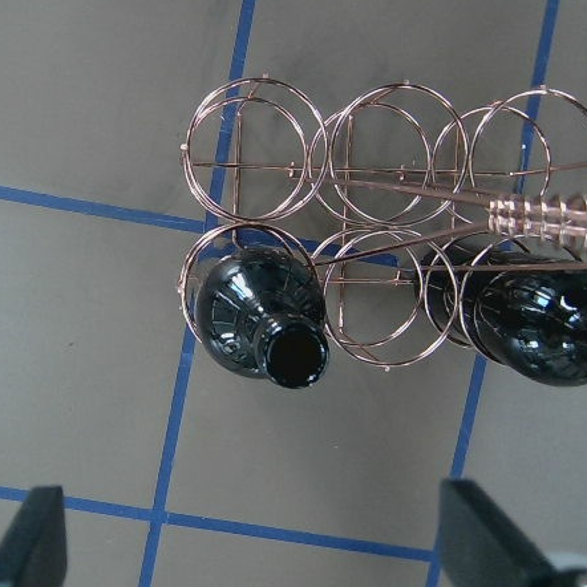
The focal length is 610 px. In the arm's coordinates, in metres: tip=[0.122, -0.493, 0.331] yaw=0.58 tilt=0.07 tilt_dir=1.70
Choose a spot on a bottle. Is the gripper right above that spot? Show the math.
Bottle: pixel (254, 282)
Where the gripper would land: (216, 368)
Offset right in the picture ≈ 0.021 m
Offset up in the picture ≈ 0.047 m
Picture right, in the arm's axes = (cos(yaw), sin(yaw)) = (cos(0.58), sin(0.58)) = (0.836, 0.548)
Picture up, in the arm's axes = (-sin(yaw), cos(yaw)) = (-0.548, 0.836)
Move = offset right × picture right + offset up × picture up = 0.021 × (0.836, 0.548) + 0.047 × (-0.548, 0.836) = (-0.008, 0.051) m
Goal = tip + move = (0.122, -0.493) + (-0.008, 0.051) = (0.114, -0.442) m
Length of the move = √((-0.008)² + 0.051²) = 0.052 m
Lined up (within 0.02 m)? 0.052 ≥ 0.02, so no
